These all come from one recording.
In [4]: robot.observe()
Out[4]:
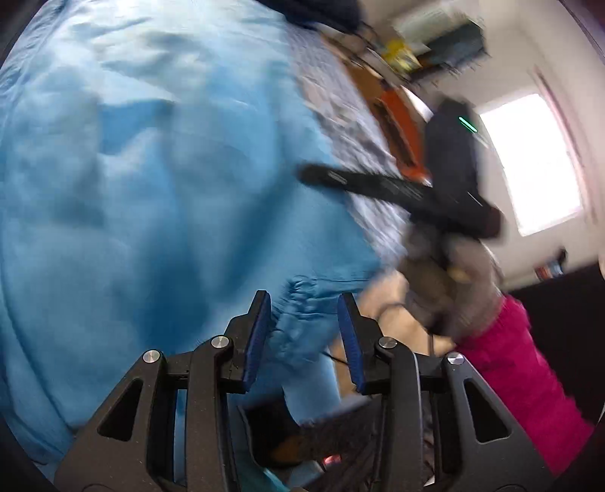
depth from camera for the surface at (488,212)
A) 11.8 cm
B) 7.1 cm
A
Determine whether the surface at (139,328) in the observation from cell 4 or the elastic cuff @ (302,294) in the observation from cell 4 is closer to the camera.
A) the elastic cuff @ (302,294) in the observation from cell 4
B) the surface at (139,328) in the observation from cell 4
B
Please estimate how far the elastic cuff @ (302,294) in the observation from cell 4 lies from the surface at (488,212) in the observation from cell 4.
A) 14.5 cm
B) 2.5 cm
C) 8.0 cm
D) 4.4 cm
A
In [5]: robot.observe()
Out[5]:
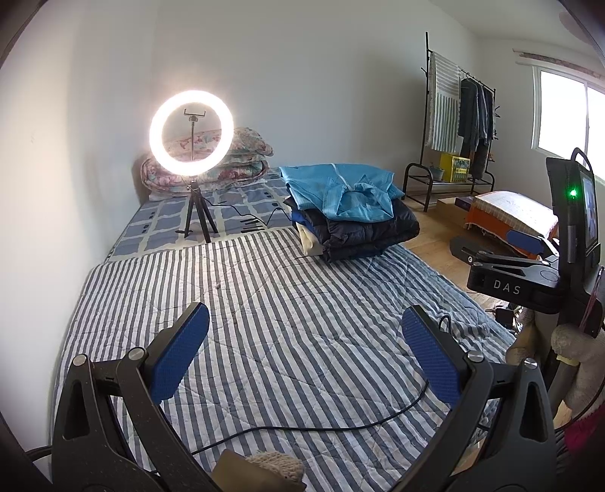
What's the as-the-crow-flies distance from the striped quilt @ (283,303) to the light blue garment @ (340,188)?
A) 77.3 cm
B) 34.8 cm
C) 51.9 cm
B
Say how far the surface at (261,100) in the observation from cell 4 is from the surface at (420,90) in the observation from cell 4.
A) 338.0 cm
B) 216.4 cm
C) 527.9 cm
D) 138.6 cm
A
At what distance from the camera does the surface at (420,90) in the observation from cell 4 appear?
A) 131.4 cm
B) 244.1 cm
B
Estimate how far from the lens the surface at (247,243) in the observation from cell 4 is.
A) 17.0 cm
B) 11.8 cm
A
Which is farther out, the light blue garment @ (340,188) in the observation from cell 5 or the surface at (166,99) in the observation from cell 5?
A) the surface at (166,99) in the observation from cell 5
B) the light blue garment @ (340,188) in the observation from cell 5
A
